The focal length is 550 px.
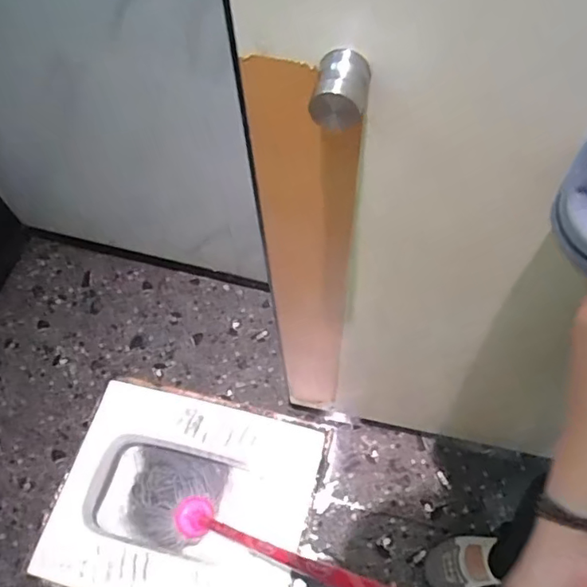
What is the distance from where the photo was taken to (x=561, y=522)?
0.379 metres

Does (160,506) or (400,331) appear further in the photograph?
(160,506)

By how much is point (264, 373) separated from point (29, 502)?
1.751 feet

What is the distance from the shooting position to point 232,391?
121.1 centimetres

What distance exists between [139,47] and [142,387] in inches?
28.36

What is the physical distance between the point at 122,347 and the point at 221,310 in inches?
9.47

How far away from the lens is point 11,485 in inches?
44.66

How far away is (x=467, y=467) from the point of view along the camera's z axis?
1127 mm

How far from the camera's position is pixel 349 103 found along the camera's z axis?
0.382 meters

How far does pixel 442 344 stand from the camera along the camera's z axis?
0.748 metres

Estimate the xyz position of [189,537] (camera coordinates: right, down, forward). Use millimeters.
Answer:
(-210, 497, 1130)

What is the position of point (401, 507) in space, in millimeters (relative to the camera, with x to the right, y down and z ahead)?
(217, 431, 1098)

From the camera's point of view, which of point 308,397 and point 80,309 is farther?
point 80,309

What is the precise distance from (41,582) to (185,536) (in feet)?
0.889

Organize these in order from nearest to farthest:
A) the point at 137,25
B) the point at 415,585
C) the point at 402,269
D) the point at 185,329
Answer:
1. the point at 402,269
2. the point at 137,25
3. the point at 415,585
4. the point at 185,329

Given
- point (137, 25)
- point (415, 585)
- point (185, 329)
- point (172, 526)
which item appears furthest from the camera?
point (185, 329)

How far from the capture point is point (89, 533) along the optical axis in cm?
109.6

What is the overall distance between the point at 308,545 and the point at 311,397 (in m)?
0.283

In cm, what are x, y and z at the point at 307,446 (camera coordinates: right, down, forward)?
(3.1, 32.4, 116.1)

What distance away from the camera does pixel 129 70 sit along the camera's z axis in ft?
2.740

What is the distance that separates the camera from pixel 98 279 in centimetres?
135.6

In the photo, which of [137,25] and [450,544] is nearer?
[137,25]

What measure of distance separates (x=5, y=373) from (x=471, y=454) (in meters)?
1.032
